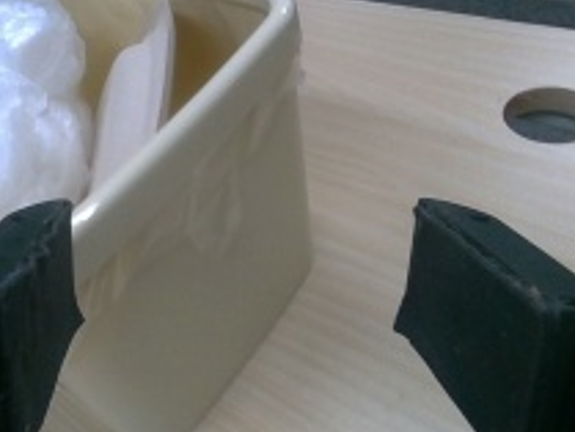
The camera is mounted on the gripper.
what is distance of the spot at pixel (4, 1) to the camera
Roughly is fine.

Approximately 0.23 m.

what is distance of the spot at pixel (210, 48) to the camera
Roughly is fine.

Approximately 0.27 m.

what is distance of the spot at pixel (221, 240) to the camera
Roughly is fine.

Approximately 0.22 m.

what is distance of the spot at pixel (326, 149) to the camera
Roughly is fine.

Approximately 0.38 m.

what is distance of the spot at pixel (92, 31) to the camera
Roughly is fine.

Approximately 0.30 m.

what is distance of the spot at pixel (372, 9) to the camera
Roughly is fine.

Approximately 0.47 m.

